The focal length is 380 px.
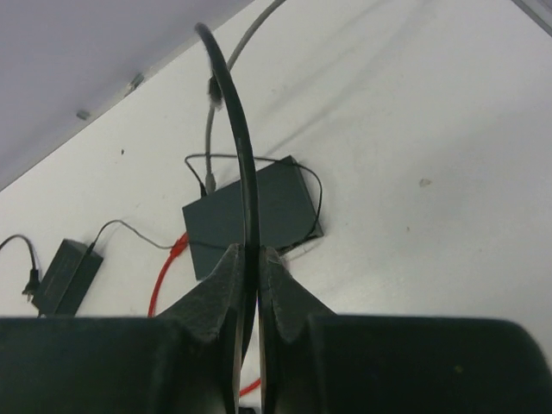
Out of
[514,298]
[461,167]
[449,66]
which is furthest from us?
[449,66]

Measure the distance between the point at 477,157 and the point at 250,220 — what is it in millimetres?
331

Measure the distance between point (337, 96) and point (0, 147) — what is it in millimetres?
616

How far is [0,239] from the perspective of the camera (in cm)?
65.1

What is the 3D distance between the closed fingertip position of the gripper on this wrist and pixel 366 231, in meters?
0.280

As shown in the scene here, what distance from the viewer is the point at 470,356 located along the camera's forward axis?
0.106 feet

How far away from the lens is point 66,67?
1.897 ft

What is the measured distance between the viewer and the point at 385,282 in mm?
386

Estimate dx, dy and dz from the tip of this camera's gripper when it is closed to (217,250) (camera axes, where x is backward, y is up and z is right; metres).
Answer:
(-0.294, -0.034, -0.059)

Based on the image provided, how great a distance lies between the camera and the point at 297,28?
52.0 centimetres

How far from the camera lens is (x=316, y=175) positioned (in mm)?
448

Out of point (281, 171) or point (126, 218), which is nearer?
point (281, 171)

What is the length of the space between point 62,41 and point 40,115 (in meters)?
0.158

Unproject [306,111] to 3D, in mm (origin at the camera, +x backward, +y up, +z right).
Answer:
(-477, 121, 38)

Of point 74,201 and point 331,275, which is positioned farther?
point 74,201

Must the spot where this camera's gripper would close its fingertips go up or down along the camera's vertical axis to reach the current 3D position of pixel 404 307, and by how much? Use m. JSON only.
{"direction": "down", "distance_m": 0.081}

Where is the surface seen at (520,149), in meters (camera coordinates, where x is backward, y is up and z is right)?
(-0.373, 0.056, 0.238)

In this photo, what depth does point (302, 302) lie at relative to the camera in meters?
0.088

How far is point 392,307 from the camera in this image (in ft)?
1.236

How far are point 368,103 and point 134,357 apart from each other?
45.6 centimetres

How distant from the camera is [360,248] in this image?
0.405m

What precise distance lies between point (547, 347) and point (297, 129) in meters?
0.332

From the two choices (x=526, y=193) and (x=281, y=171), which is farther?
(x=281, y=171)

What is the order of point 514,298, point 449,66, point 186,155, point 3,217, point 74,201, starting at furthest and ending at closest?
point 3,217
point 74,201
point 186,155
point 449,66
point 514,298

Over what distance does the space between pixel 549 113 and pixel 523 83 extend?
0.041m

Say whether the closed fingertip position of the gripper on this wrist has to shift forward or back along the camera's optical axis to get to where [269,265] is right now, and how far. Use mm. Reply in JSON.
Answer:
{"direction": "back", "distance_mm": 33}

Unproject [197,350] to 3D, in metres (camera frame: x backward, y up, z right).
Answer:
(-0.042, -0.016, -0.009)
